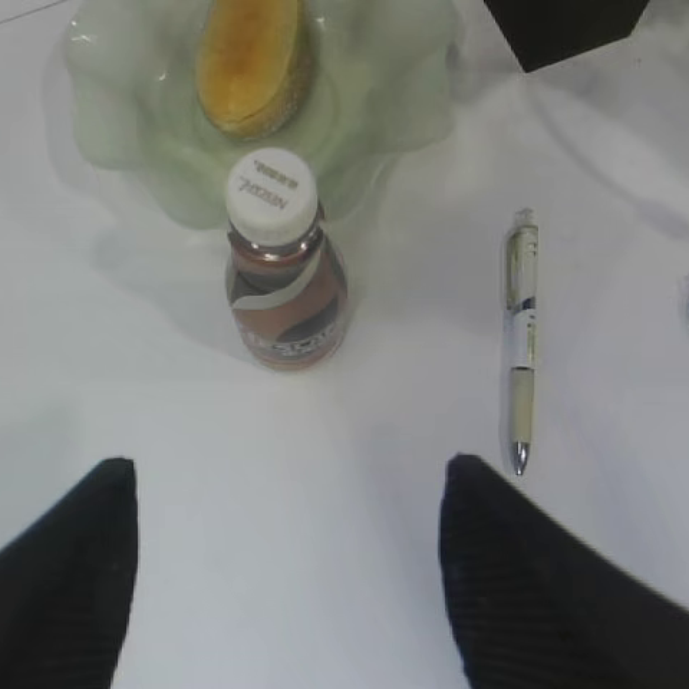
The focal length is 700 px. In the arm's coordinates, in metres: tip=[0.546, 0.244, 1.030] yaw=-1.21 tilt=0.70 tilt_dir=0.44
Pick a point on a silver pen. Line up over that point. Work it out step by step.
Silver pen: at (524, 240)
Spot straight below the gripper: (309, 544)
Gap right in the picture ≈ 0.121 m
Gap up in the picture ≈ 0.164 m
Picture right, in the arm's axes = (cos(yaw), sin(yaw)) = (cos(-1.21), sin(-1.21)) = (0.353, -0.936)
Picture up, in the arm's axes = (-sin(yaw), cos(yaw)) = (0.936, 0.353)
Move = gap right * picture right + gap up * picture up = 0.121 * (0.353, -0.936) + 0.164 * (0.936, 0.353) = (0.196, -0.055) m
New position = tip + move = (0.546, 0.244) + (0.196, -0.055) = (0.742, 0.189) m
Length of the move = sqrt(0.196^2 + (-0.055)^2) = 0.204 m
Lined up already (within 0.02 m)? 0.204 >= 0.02, so no
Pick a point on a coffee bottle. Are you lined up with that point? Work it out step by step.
Coffee bottle: at (284, 273)
Spot straight below the gripper: (309, 544)
Gap right in the picture ≈ -0.007 m
Gap up in the picture ≈ 0.098 m
Picture right, in the arm's axes = (cos(yaw), sin(yaw)) = (cos(-1.21), sin(-1.21)) = (0.353, -0.936)
Picture up, in the arm's axes = (-sin(yaw), cos(yaw)) = (0.936, 0.353)
Move = gap right * picture right + gap up * picture up = -0.007 * (0.353, -0.936) + 0.098 * (0.936, 0.353) = (0.089, 0.041) m
New position = tip + move = (0.546, 0.244) + (0.089, 0.041) = (0.635, 0.285) m
Length of the move = sqrt(0.089^2 + 0.041^2) = 0.098 m
Lined up (within 0.02 m)? 0.098 >= 0.02, so no
